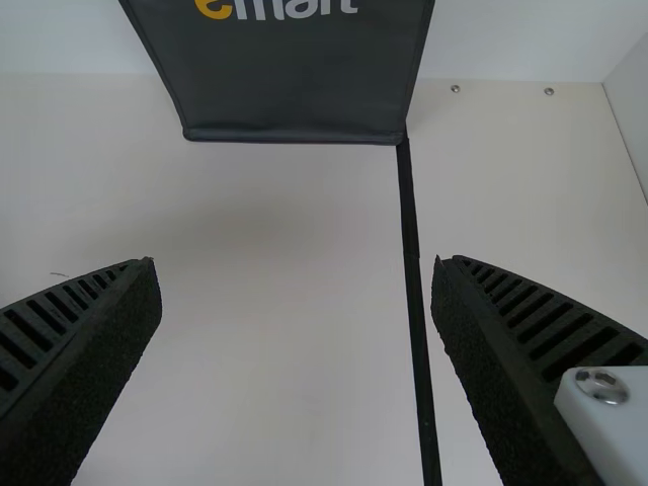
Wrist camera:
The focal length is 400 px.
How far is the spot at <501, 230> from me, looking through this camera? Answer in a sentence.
I'd say 0.49 m.
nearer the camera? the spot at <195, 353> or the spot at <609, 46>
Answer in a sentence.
The spot at <195, 353> is nearer.
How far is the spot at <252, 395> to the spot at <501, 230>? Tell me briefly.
~0.35 m
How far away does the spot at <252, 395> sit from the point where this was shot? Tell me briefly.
0.41 m.
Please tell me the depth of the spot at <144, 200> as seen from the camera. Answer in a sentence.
Its depth is about 0.50 m.
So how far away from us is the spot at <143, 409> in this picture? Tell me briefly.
About 0.40 m from the camera.
